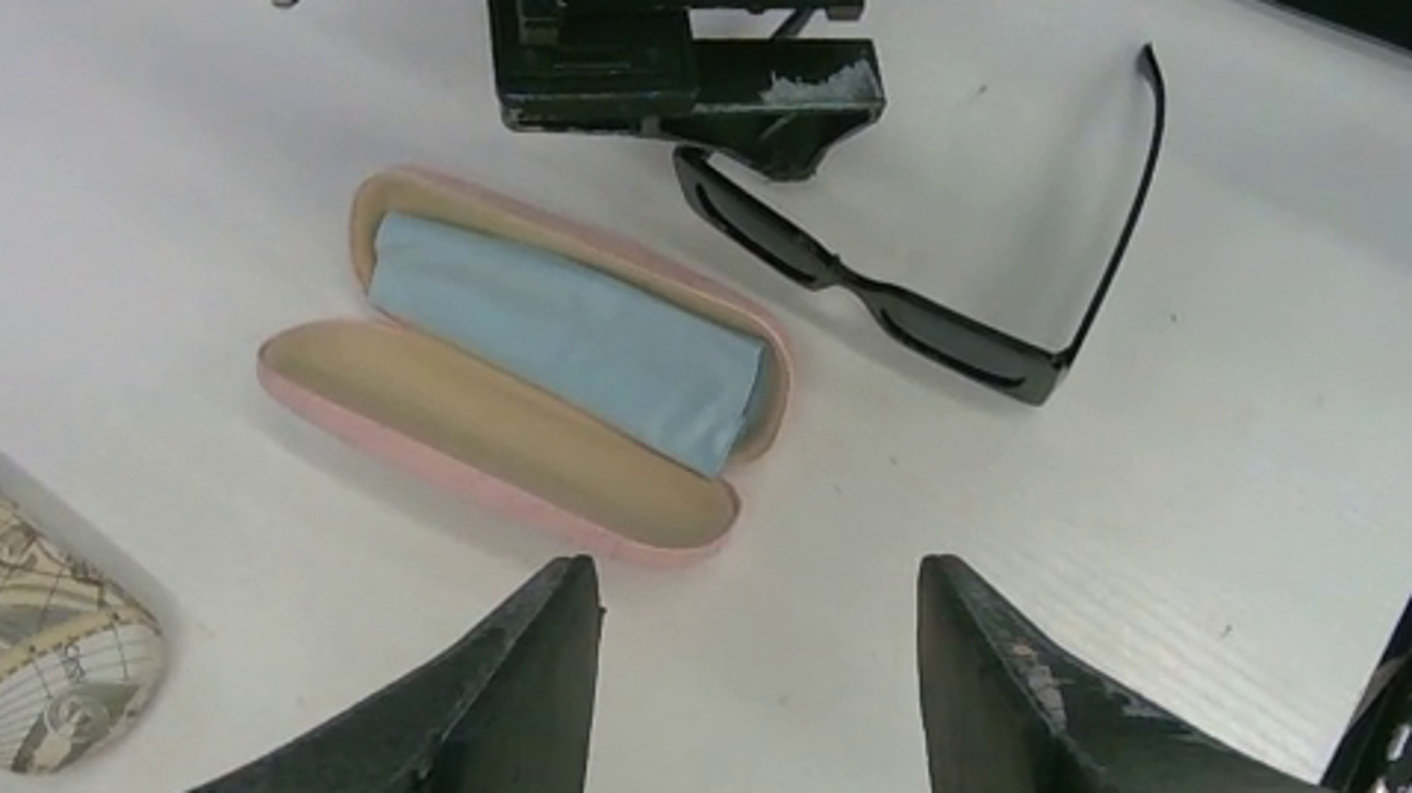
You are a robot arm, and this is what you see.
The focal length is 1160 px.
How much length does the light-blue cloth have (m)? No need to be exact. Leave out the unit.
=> 0.14
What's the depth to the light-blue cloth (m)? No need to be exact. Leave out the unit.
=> 0.37
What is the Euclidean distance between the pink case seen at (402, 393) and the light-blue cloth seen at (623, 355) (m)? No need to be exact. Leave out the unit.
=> 0.08
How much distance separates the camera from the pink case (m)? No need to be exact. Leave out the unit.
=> 0.38
